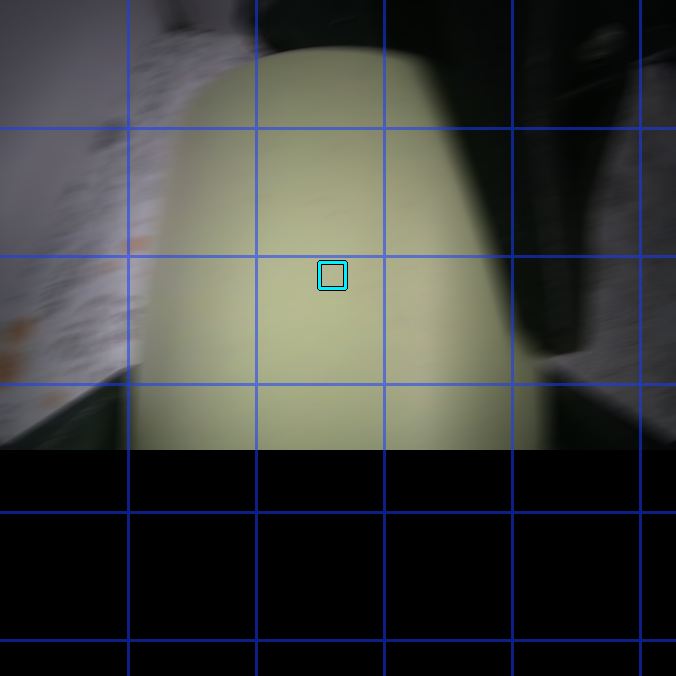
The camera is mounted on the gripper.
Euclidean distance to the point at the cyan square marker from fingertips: 4 cm
